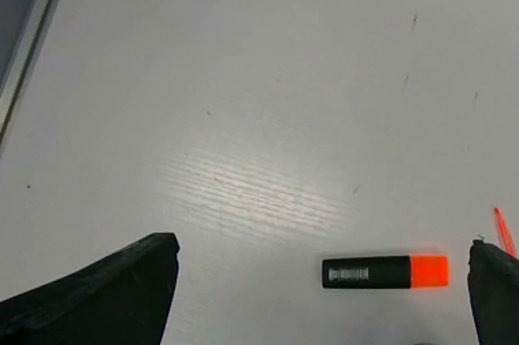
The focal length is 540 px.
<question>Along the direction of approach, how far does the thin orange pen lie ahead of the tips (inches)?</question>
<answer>Estimated 7.8 inches.</answer>
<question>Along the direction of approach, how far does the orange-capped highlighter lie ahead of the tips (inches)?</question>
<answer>Estimated 5.7 inches.</answer>
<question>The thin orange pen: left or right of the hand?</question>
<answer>It's right for the thin orange pen.</answer>
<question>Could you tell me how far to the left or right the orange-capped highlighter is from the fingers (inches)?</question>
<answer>About 1.8 inches to the right.</answer>
